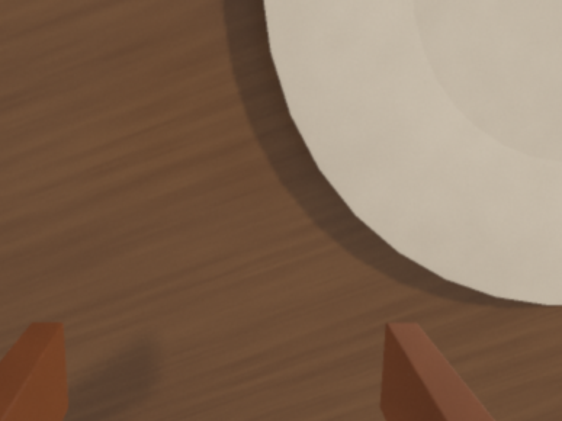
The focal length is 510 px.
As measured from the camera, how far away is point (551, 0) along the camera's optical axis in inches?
7.12

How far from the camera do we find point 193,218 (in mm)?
191

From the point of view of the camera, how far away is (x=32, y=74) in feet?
0.541

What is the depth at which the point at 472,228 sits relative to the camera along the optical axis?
7.69 inches

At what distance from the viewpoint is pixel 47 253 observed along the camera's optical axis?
186 mm

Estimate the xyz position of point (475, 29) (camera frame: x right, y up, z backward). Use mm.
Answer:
(67, 63, -180)

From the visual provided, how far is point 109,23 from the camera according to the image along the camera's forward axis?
164 mm

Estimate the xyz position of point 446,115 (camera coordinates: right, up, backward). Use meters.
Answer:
(0.059, 0.034, -0.187)

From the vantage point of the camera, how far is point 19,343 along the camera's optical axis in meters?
0.101

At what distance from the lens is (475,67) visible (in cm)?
18.5

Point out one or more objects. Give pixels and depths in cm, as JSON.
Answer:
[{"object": "plate", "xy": [497, 38], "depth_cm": 18.2}]
